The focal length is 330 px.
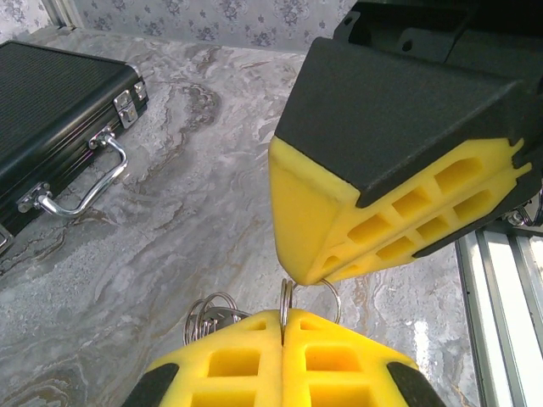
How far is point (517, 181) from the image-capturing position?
0.086 metres

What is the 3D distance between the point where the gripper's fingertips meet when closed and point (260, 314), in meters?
0.011

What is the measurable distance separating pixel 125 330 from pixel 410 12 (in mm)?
273

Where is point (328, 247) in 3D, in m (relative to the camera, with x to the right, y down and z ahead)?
(0.013, 0.011, 0.083)

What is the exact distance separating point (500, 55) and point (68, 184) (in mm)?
391

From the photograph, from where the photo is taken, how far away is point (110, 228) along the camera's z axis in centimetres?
32.1

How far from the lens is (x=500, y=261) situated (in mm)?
300

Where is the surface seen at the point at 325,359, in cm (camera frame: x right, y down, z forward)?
(1.1, 3.4, 7.3)

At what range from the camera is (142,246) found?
308 millimetres

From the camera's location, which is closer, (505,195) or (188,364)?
(188,364)

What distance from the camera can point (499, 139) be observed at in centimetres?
6.9

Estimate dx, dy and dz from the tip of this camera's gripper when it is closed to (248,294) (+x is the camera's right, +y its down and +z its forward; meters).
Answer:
(-0.024, 0.041, 0.185)

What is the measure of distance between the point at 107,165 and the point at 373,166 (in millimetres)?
375

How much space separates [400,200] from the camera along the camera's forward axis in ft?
0.273

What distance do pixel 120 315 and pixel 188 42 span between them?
0.491 metres

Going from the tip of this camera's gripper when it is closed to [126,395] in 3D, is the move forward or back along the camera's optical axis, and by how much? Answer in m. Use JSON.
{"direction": "forward", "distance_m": 0.136}

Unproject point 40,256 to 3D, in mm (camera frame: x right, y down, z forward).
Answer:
(-214, 48, 299)

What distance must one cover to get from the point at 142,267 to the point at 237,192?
11.9 cm

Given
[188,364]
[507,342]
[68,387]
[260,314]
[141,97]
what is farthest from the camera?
[141,97]

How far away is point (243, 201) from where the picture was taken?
34.5cm

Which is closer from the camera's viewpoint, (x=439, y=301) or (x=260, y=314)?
(x=260, y=314)

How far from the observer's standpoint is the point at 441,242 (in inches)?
3.99

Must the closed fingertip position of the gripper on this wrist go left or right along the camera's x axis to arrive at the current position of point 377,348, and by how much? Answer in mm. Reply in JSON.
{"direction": "right", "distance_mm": 20}

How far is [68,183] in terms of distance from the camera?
0.351 m

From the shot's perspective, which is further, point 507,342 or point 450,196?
point 507,342

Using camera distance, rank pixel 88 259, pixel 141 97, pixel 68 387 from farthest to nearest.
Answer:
pixel 141 97
pixel 88 259
pixel 68 387

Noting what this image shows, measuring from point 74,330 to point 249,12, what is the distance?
574mm
